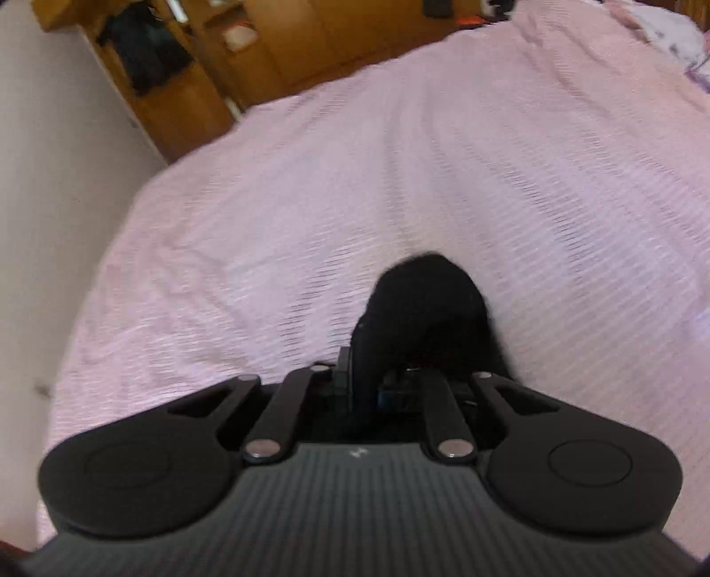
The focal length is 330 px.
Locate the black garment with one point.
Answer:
(422,310)

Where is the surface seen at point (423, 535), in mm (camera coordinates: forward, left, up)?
(39, -9, -39)

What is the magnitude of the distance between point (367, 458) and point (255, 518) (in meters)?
0.024

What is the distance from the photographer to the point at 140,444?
50 mm

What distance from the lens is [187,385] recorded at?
0.372m

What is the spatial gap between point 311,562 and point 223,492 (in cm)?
2.0

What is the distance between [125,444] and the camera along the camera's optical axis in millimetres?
48

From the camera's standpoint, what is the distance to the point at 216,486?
4.5cm

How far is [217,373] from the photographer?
363 millimetres

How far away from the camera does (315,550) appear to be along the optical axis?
0.037m

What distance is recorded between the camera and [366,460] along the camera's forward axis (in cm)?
5.6

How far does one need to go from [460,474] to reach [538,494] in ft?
0.051

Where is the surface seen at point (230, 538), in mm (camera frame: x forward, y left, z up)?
(36, 20, -39)

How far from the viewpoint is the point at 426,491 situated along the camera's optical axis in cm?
4.8
